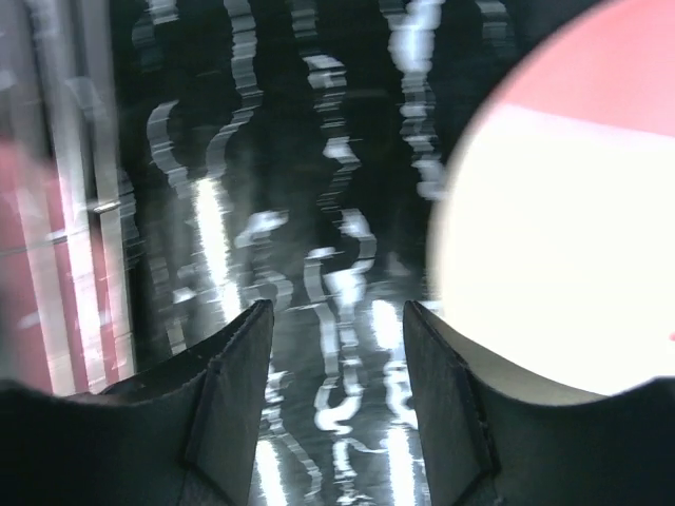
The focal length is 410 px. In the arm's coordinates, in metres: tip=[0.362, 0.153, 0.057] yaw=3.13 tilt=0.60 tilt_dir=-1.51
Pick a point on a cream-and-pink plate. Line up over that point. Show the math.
Cream-and-pink plate: pixel (552, 241)
Going straight down, the gripper lands at: (342, 271)
Offset right in the image ≈ 0.094 m
Offset up in the image ≈ 0.016 m
Image right, in the arm's axes = (cos(yaw), sin(yaw)) = (cos(3.13), sin(3.13)) = (-1.000, 0.012)
Image up, in the arm's axes = (-sin(yaw), cos(yaw)) = (-0.012, -1.000)
Move = offset right × image right + offset up × image up = 0.094 × (-1.000, 0.012) + 0.016 × (-0.012, -1.000) = (-0.094, -0.015) m
New position = tip + move = (0.362, 0.153) + (-0.094, -0.015) = (0.268, 0.138) m
Distance to move = √((-0.094)² + (-0.015)²) = 0.095 m
Lined up before the move (within 0.02 m)? 0.095 ≥ 0.02, so no
